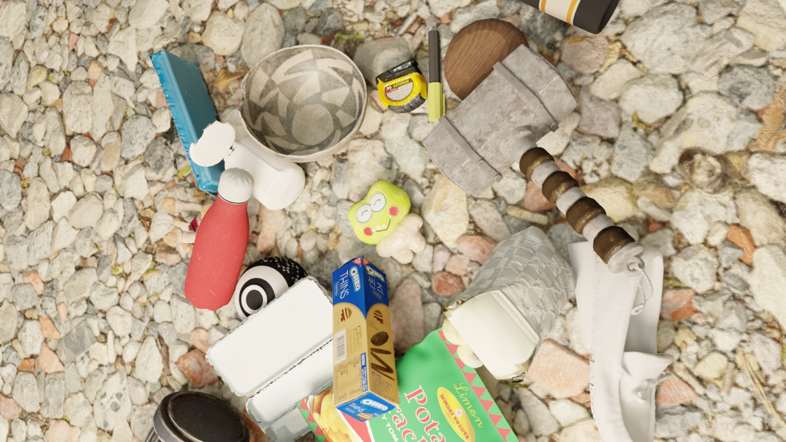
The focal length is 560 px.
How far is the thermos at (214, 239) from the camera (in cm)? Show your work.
Opposite edges: (238, 168), (205, 309)
Physical span across the view ~ 20.6 cm
Span in pixels = sqrt((238 - 205)**2 + (309 - 168)**2) = 145 px
Depth = focal length * physical span / span in pixels = 560 * 20.6 / 145 = 79.6 cm
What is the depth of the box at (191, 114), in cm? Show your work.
Opposite edges: (163, 50), (215, 194)
Physical span across the view ~ 23.6 cm
Span in pixels = sqrt((215 - 163)**2 + (194 - 50)**2) = 153 px
Depth = focal length * physical span / span in pixels = 560 * 23.6 / 153 = 86.4 cm
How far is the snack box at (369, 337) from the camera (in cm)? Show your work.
Opposite edges: (362, 256), (366, 420)
Physical span across the view ~ 20.8 cm
Span in pixels = sqrt((366 - 362)**2 + (420 - 256)**2) = 164 px
Depth = focal length * physical span / span in pixels = 560 * 20.8 / 164 = 71.0 cm
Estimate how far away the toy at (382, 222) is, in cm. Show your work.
Opposite edges: (366, 194), (423, 250)
Physical span across the view ~ 11.0 cm
Span in pixels = sqrt((423 - 366)**2 + (250 - 194)**2) = 80 px
Depth = focal length * physical span / span in pixels = 560 * 11.0 / 80 = 77.0 cm
